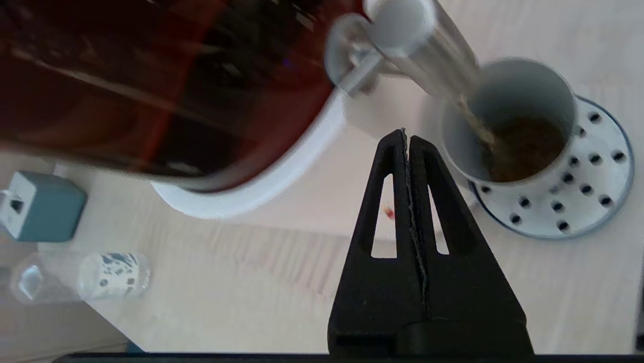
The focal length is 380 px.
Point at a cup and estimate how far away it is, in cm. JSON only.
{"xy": [518, 92], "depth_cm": 24.4}
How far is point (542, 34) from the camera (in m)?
0.373
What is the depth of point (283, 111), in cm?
17.6
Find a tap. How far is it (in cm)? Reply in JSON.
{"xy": [415, 51], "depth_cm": 13.1}
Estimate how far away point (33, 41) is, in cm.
11.5
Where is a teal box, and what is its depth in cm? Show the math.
Pixel: (40, 207)
Opposite edges: (37, 242), (46, 173)
Size in the image = √((46 − 37)² + (242 − 173)²) = 70 px
Actual size ≈ 14.7 cm
Depth = focal length × actual size / size in the image = 380 × 14.7 / 70 = 79.8 cm
